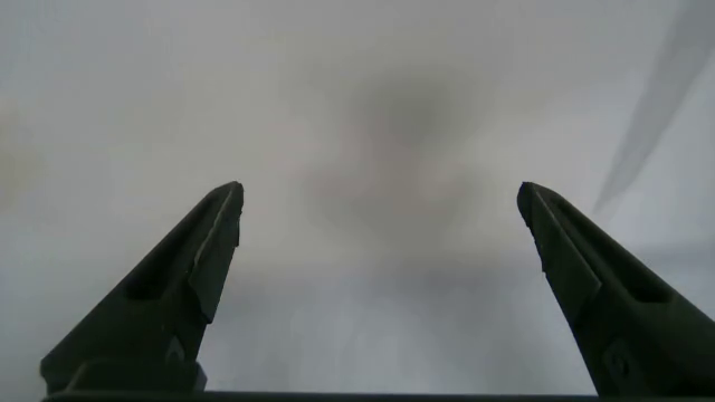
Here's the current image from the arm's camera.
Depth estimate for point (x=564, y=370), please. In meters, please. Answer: 0.528 meters
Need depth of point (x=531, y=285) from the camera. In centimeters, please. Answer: 58.7 centimeters
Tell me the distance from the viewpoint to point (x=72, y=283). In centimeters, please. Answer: 65.0 centimeters
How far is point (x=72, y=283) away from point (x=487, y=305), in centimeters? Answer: 73.0 centimeters
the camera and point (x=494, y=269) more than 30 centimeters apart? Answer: yes
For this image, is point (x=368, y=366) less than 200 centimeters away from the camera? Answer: yes
